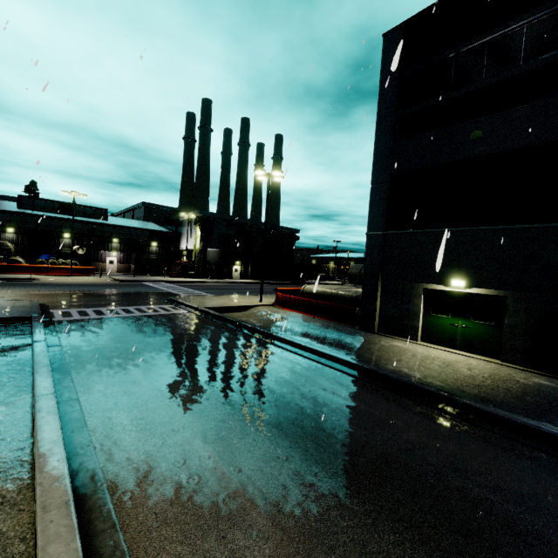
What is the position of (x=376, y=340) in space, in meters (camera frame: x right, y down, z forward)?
(4.46, 2.82, 12.80)

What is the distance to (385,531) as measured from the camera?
348 centimetres

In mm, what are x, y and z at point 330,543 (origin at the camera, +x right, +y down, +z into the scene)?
(610, 3112, 3281)

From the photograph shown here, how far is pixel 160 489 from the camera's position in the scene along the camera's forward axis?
388 cm

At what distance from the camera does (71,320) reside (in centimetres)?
1304

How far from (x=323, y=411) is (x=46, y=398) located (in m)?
5.70

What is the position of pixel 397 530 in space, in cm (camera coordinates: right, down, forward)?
(149, 316, 351)

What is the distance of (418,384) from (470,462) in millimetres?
2625

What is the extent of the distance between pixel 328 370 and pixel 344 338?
459 centimetres

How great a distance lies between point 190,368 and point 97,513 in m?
4.91

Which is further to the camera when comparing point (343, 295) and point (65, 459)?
point (343, 295)

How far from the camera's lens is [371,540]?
3348 millimetres

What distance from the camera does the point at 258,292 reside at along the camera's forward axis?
32.0 metres

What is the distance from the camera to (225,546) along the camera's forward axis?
10.4 feet

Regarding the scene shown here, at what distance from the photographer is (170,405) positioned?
610cm

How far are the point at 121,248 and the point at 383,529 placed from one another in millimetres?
50005

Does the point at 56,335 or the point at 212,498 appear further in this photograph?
the point at 56,335

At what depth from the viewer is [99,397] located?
6258 mm

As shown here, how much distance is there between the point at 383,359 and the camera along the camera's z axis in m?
11.0

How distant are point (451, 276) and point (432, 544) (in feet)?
34.7

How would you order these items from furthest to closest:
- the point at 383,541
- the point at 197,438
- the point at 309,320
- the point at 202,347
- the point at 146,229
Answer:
the point at 146,229, the point at 309,320, the point at 202,347, the point at 197,438, the point at 383,541

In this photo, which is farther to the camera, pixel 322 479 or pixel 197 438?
pixel 197 438

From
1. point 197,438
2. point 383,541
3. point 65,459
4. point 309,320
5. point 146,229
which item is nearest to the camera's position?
point 383,541
